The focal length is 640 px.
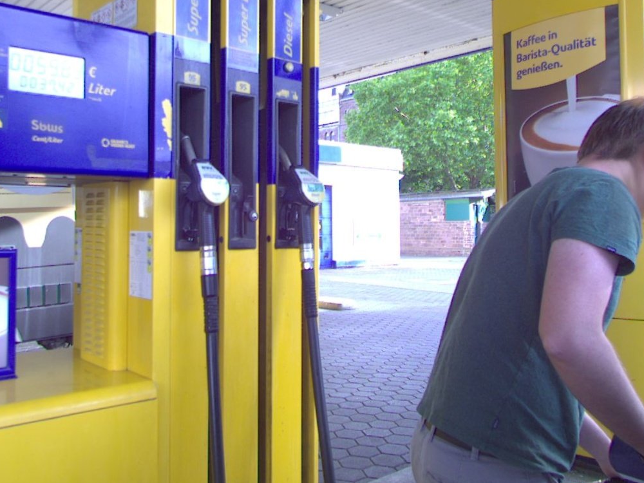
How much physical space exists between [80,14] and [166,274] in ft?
62.0

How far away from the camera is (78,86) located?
1266 mm

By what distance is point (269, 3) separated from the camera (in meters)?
1.60

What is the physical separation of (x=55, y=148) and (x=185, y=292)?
1341cm

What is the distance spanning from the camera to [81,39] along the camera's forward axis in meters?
1.46

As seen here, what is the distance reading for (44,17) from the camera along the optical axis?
3.99 ft

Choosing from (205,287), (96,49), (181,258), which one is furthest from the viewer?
(181,258)

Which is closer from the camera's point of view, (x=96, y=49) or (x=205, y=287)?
(x=96, y=49)

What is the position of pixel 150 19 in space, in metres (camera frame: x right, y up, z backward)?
(-0.38, 0.47, -1.37)

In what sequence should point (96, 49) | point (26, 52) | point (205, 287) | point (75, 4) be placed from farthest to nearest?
1. point (205, 287)
2. point (96, 49)
3. point (75, 4)
4. point (26, 52)

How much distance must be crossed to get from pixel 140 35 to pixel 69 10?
0.16 m

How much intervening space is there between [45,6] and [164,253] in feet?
69.1

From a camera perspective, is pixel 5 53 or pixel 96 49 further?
pixel 96 49

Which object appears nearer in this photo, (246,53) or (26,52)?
(26,52)

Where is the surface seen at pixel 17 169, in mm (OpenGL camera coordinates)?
(-658, 148, -1333)

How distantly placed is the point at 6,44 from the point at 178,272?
18.8 metres

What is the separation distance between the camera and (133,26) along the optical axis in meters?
1.34

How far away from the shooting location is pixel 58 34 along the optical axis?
1.25 metres

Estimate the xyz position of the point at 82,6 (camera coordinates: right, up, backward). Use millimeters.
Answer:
(-498, 472, -1277)

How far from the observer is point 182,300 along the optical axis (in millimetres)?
12426

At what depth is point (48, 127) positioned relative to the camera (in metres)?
1.47

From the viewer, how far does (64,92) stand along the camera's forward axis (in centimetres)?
125

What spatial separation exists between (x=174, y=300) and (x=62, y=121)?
11472mm
